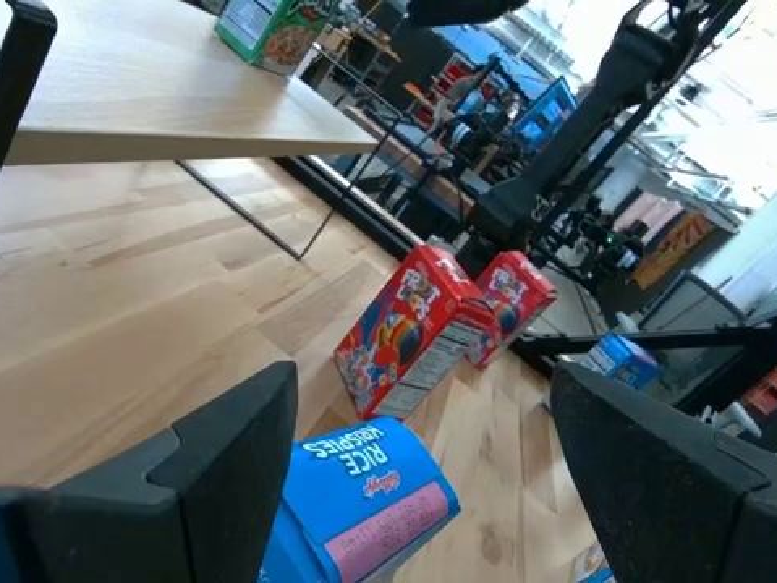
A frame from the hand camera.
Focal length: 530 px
Query: With the camera held level facing south, which way from centre lies the green box located at column 271, row 29, west or east?
Options: east | west
Result: east
Query: After a quarter turn to the left, which edge would the green box located at column 271, row 29 be closer to, the top or bottom?
Options: top | bottom
Result: bottom
Query: Which way should the camera turn, right or left, for the blue box located at column 615, row 357 to still be visible after whatever is at the centre of the current view has left the frame?
Options: right | left
Result: right
Query: Scanning the photo from its right edge to its left, does the centre come before or after the blue box located at column 615, row 357?
Options: after | before
Result: after
